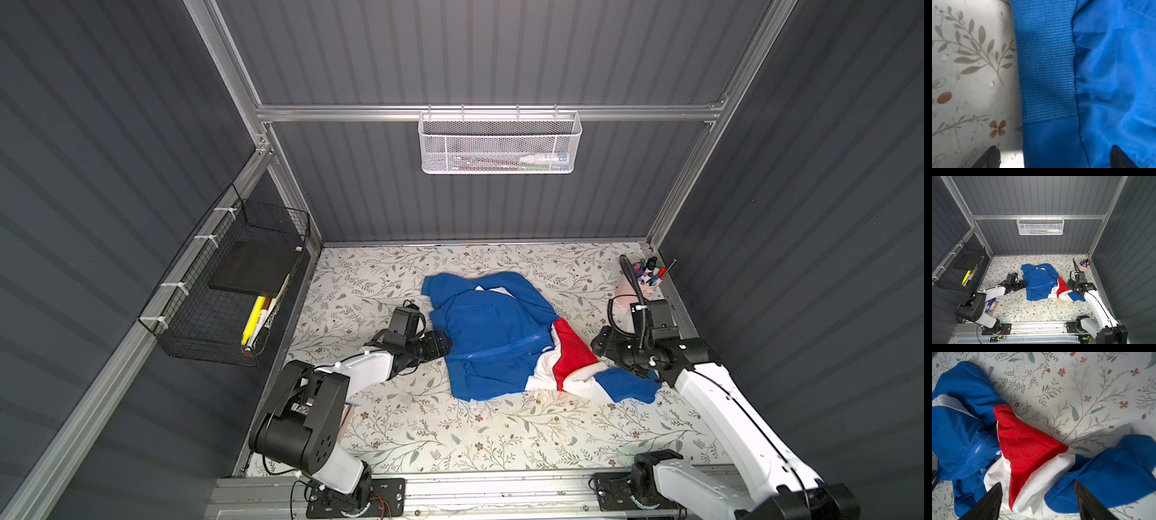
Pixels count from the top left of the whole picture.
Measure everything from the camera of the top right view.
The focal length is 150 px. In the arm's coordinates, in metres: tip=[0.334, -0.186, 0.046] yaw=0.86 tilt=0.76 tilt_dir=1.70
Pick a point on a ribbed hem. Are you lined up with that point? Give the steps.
Ribbed hem: at (1045, 39)
Going straight down, the gripper lands at: (1053, 152)
Gap right in the picture: about -0.007 m
Gap up in the picture: about 0.068 m
Picture right, in the arm's axes = (cos(yaw), sin(yaw)) = (cos(0.86), sin(0.86)) = (0.652, 0.758)
Picture up, in the arm's axes = (-sin(yaw), cos(yaw)) = (-0.758, 0.652)
Move = gap right * picture right + gap up * picture up = -0.007 * (0.652, 0.758) + 0.068 * (-0.758, 0.652) = (-0.056, 0.039) m
Goal = tip + move = (0.334, -0.186) + (-0.056, 0.039) = (0.278, -0.147) m
Distance to move = sqrt((-0.056)^2 + 0.039^2) = 0.068 m
Lined up (within 0.02 m)? 0.068 >= 0.02, so no
